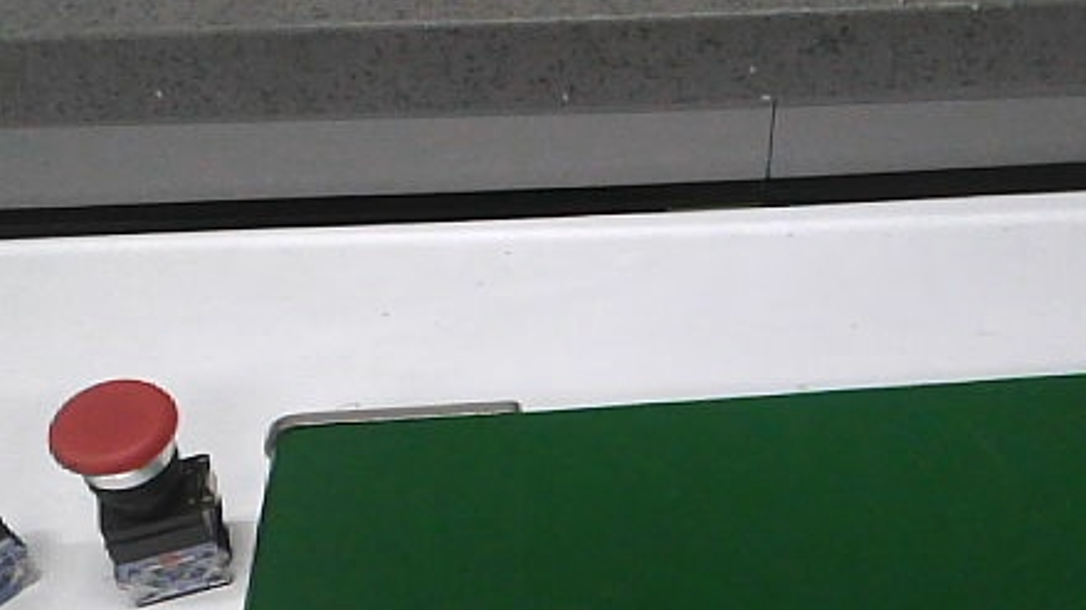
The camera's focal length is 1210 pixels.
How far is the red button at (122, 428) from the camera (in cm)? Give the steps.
Actual size ≈ 3.8 cm
Opposite edges: (50, 428), (176, 428)
Apparent size = 176 − 50 = 126 px
Depth = focal length × actual size / apparent size = 1210 × 3.8 / 126 = 36.5 cm
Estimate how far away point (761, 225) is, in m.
0.547
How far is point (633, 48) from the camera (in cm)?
48.7
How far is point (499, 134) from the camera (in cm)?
52.5
